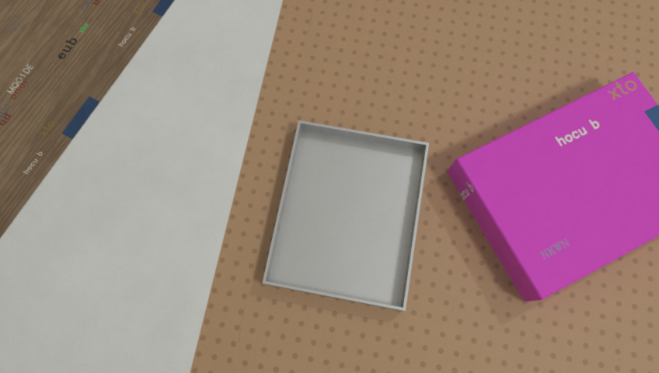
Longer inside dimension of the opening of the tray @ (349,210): 10.4 centimetres
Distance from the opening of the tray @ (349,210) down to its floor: 1.1 centimetres
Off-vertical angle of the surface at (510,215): 90°
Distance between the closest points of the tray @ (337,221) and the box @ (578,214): 1.6 centimetres
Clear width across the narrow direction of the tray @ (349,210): 8.4 centimetres
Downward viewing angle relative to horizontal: 74°
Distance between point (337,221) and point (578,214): 14.5 centimetres
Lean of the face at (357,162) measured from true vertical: 90°
